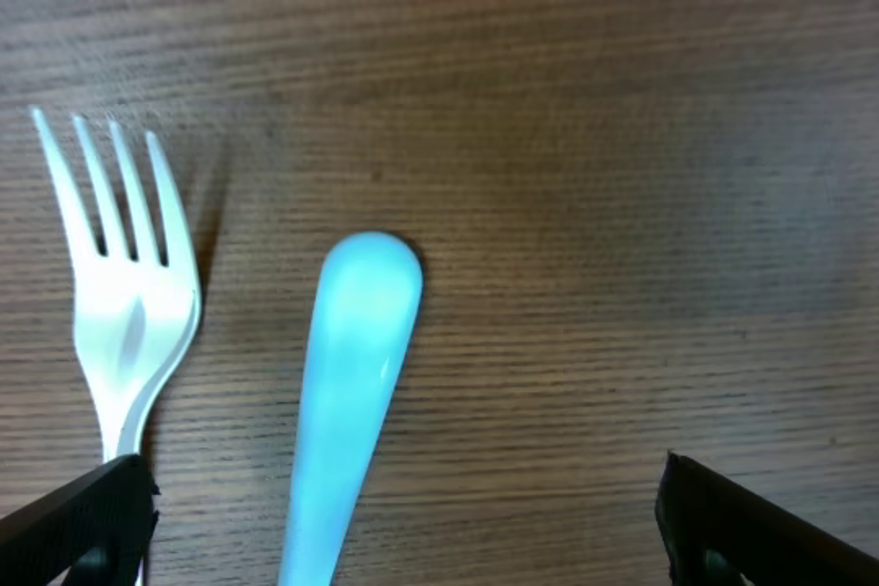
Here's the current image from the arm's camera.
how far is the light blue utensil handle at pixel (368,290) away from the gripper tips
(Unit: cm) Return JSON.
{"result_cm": 4.2}
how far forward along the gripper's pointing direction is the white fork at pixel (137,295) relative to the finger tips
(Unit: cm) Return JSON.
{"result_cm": 3.6}
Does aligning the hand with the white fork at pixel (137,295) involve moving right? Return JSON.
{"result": false}
